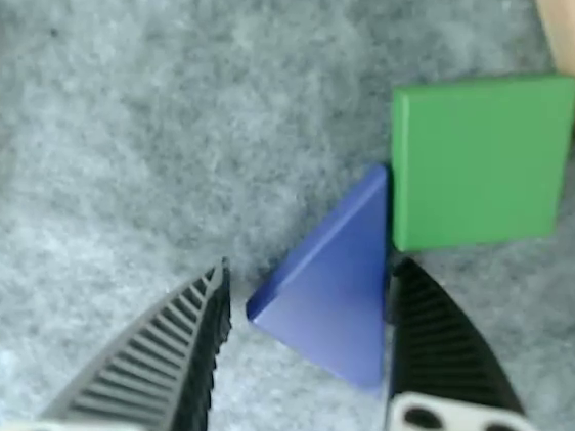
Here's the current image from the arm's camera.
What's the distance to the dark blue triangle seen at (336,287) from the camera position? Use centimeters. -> 11.5 cm
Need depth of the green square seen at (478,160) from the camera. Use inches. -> 4.0 in
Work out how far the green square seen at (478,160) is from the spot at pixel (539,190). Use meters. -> 0.016 m
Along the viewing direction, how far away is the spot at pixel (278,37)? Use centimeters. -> 10.0 cm
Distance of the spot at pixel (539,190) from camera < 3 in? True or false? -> false
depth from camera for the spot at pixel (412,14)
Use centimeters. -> 9.9 cm
